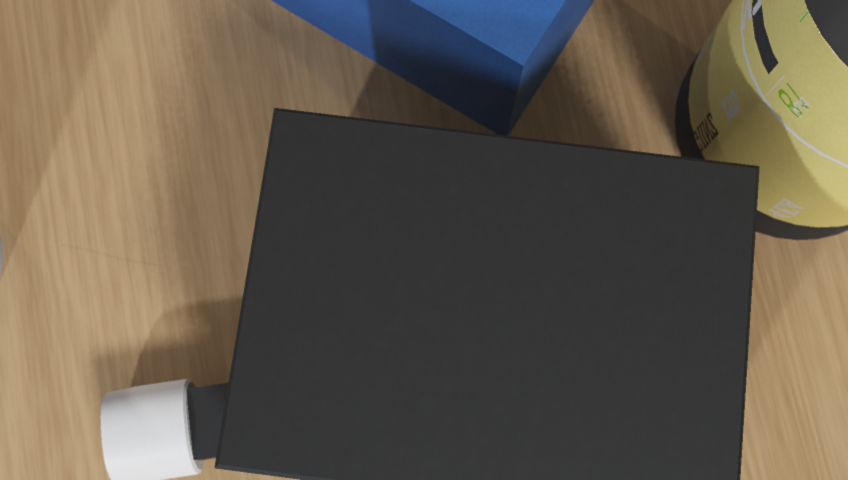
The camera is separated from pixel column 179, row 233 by 26.1 cm.
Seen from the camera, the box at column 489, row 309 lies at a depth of 18.9 cm.
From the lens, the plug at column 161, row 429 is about 23.2 cm away.
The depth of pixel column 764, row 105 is 20.7 cm.
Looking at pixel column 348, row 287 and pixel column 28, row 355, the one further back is pixel column 28, row 355.
